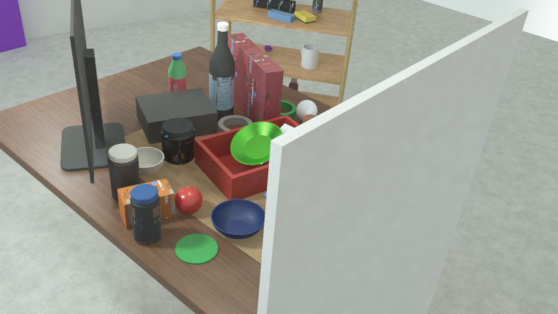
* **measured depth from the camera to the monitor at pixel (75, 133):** 156cm
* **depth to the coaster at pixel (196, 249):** 122cm
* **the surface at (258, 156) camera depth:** 145cm
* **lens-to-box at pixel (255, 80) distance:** 161cm
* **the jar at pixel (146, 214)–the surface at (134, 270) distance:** 124cm
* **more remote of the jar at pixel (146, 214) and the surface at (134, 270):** The surface at (134, 270)
